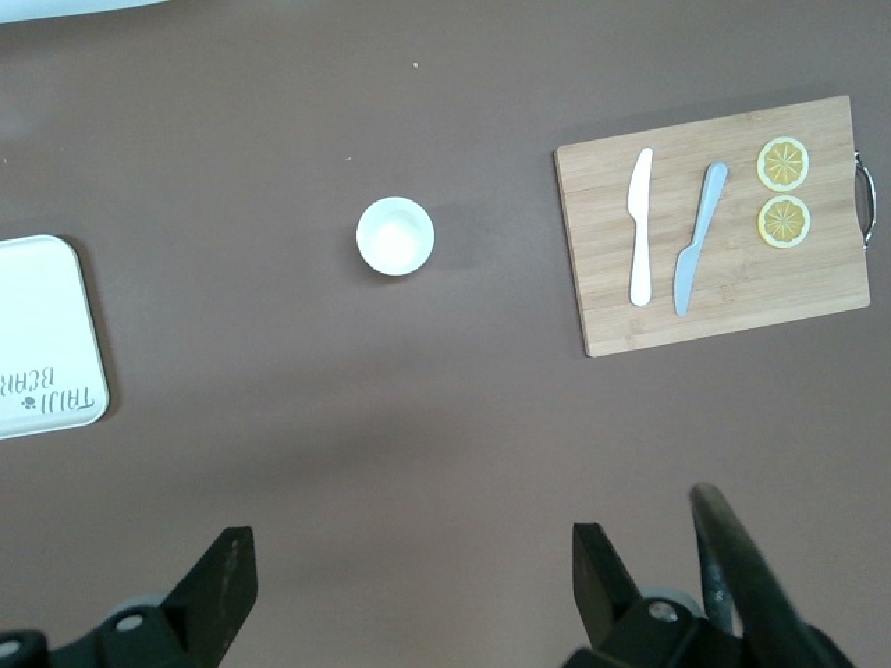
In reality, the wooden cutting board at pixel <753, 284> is 328 mm wide.
